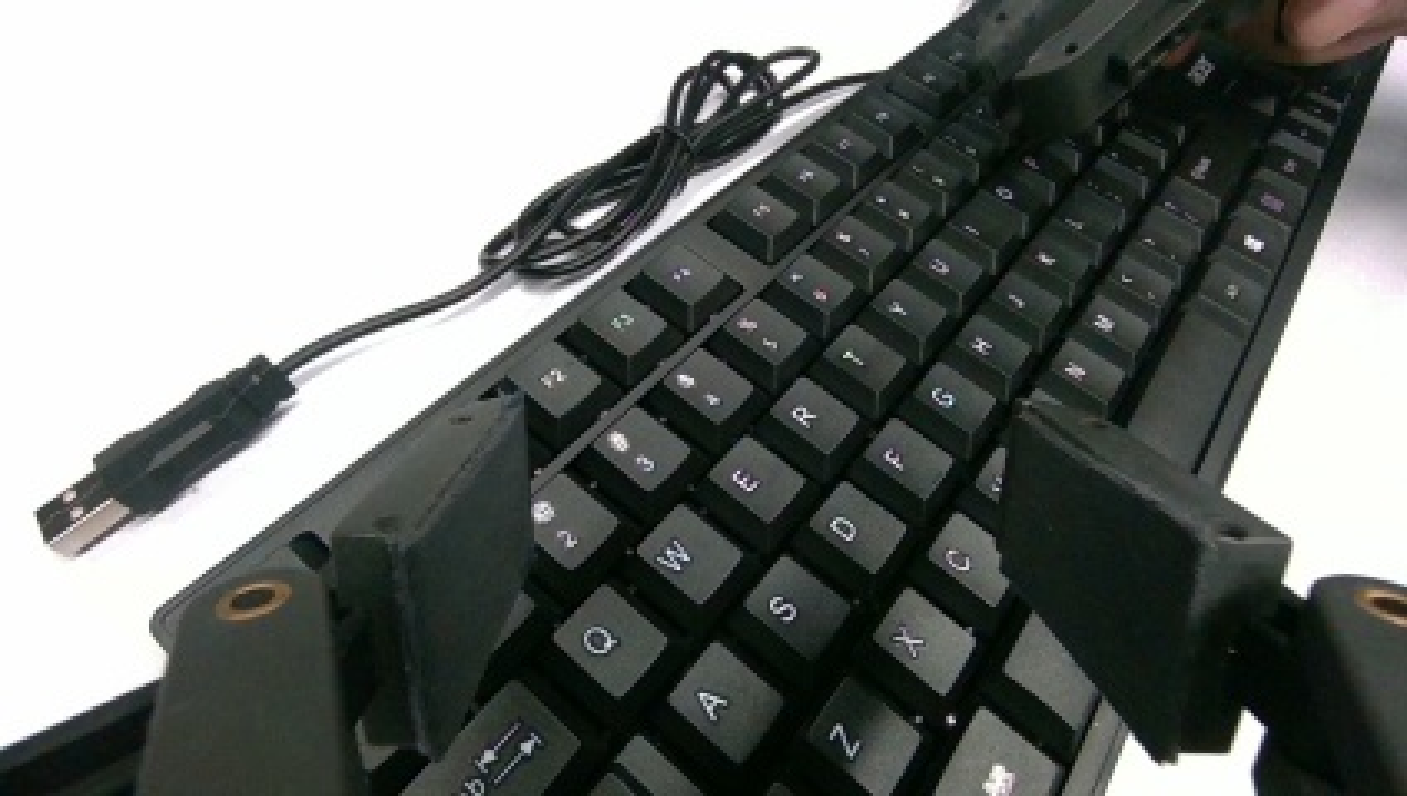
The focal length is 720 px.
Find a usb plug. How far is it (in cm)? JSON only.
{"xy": [154, 462], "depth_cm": 12.9}
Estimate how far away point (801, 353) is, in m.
0.15
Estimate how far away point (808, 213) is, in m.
0.17
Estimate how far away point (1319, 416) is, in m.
0.18
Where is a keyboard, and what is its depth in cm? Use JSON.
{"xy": [774, 638], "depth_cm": 11.5}
